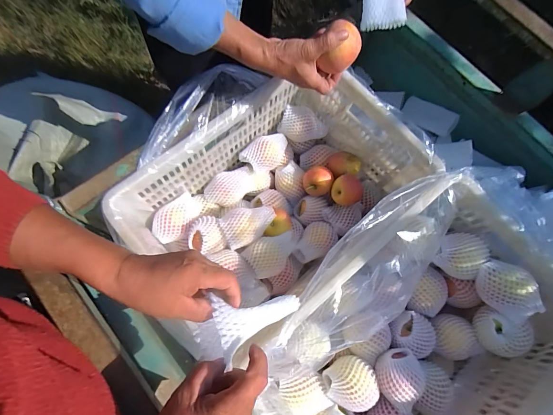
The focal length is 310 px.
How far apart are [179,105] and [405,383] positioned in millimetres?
639

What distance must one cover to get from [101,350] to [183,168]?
363 millimetres

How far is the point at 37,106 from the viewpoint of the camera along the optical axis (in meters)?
0.931

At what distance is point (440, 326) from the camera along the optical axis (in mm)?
660

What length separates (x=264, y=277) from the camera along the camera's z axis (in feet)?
2.128

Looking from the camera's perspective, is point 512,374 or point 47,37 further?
point 47,37

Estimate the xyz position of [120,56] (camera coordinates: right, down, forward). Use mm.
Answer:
(-751, -726, 1464)

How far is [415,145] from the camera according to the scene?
594mm

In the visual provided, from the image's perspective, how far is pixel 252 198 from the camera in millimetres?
788

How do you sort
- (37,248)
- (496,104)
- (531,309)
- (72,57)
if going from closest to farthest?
(37,248), (531,309), (496,104), (72,57)

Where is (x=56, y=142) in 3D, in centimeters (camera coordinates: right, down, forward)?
(-62.1, -18.4, 85.0)

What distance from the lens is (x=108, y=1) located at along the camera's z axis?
4.736 feet

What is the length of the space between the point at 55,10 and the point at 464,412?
210.5cm

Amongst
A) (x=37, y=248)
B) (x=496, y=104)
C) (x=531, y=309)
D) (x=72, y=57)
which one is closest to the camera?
(x=37, y=248)

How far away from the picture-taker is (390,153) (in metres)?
0.669

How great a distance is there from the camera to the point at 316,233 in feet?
2.361

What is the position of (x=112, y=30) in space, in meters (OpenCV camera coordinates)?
(-0.789, -0.847, 1.460)

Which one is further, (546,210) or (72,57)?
(72,57)

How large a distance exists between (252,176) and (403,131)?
0.332 m

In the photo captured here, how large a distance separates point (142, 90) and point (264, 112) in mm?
1066

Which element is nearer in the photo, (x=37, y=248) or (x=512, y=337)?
(x=37, y=248)

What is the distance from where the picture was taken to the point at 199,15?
16.09 inches

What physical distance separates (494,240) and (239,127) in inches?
21.32
